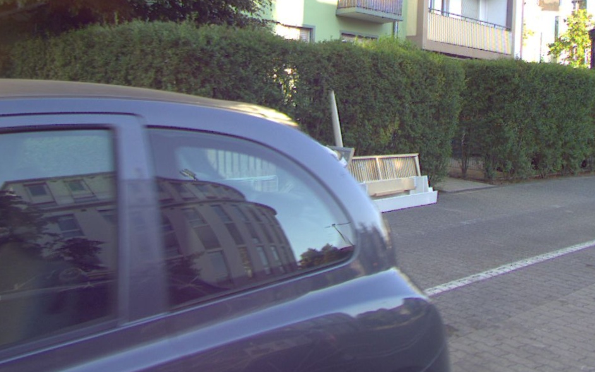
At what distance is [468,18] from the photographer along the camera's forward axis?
22.6 m

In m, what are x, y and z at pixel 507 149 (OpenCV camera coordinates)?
(4.06, -0.70, 12.32)

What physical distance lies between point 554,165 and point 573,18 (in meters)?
60.7

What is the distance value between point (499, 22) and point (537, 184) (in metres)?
15.5

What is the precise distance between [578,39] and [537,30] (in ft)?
16.3

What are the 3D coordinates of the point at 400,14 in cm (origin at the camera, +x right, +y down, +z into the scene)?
(327, -522, 1956)

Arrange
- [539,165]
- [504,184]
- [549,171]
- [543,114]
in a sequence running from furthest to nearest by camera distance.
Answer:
[539,165] → [549,171] → [543,114] → [504,184]

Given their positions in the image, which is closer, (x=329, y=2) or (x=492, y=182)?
(x=492, y=182)

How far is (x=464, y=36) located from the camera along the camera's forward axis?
22463mm

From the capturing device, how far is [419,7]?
2061 cm

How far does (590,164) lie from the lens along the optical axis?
16.0 metres

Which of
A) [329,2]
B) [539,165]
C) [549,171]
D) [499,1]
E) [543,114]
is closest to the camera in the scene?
[543,114]

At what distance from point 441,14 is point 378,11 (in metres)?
3.49

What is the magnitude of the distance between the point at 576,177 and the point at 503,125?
2.21 meters

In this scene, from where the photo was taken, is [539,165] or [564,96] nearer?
[564,96]

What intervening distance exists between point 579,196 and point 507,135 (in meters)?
2.04

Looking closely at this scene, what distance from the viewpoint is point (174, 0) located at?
10592 mm

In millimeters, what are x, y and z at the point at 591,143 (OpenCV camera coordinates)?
(7047, -1016, 15305)

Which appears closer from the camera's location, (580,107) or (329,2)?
(580,107)

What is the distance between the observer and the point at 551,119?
518 inches

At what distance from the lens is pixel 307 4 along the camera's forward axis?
18016 millimetres

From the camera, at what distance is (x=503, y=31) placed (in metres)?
24.7

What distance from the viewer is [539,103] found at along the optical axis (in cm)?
1286
